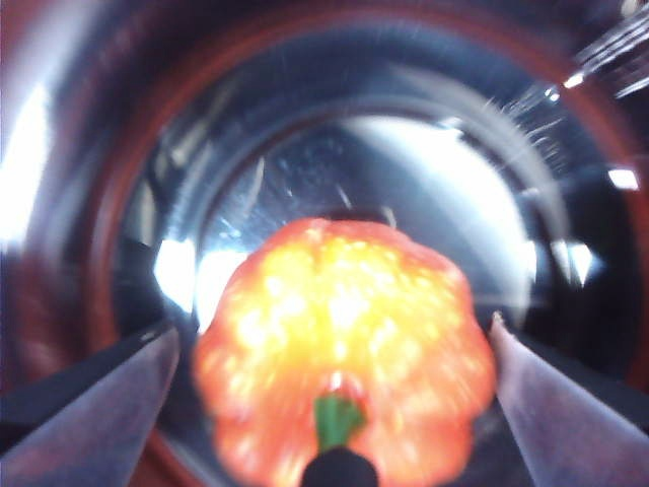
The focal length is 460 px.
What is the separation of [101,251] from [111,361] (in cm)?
7.3

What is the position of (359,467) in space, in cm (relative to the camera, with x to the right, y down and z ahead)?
(0.4, 3.5, 7.2)

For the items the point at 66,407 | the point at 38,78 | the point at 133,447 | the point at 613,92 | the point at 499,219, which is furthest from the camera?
the point at 499,219

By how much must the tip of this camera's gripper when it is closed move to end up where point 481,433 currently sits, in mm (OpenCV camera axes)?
(50, 38, 20)

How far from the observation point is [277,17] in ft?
0.472

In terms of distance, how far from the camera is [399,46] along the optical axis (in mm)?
153

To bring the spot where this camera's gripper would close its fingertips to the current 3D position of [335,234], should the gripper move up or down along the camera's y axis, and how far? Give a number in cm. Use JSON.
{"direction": "up", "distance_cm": 2.8}

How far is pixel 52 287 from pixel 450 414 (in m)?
0.116

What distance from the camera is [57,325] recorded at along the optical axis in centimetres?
13.6

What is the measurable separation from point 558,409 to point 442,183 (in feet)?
0.340

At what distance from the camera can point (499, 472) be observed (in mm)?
155

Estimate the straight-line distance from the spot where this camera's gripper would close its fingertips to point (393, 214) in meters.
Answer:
0.061

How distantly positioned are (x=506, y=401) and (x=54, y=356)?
0.124 meters

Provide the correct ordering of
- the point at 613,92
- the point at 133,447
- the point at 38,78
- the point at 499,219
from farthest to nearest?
the point at 499,219 > the point at 613,92 > the point at 38,78 > the point at 133,447

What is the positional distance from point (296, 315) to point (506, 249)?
0.106m

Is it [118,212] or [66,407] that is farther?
[118,212]

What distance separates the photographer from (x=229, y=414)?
97mm

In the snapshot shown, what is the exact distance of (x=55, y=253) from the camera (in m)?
0.135

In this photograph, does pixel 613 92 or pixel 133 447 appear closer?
pixel 133 447

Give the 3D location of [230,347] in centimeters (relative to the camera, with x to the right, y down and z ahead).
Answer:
(-2.2, 2.3, 9.9)

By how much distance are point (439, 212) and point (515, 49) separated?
61mm

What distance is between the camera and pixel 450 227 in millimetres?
176

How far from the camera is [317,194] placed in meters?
0.176

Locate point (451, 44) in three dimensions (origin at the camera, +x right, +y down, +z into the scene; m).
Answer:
(0.039, -0.065, 0.151)

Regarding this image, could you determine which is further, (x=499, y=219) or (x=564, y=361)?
(x=499, y=219)

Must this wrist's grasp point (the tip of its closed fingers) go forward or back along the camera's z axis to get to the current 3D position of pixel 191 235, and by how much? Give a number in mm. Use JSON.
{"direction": "forward", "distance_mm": 36}

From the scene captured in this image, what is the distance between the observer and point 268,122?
6.54 inches
